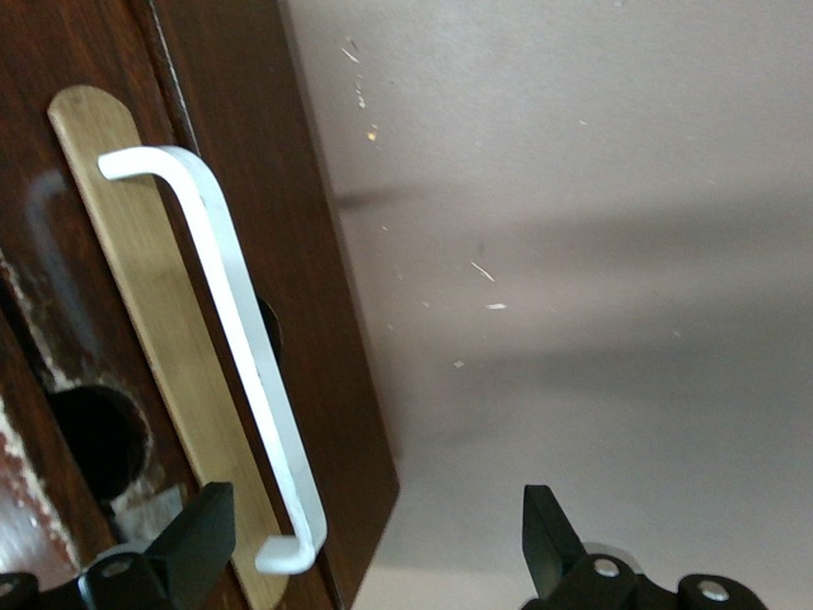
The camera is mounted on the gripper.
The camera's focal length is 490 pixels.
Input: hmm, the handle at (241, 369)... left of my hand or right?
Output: left
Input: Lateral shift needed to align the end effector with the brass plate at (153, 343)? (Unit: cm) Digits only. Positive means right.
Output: -7.5
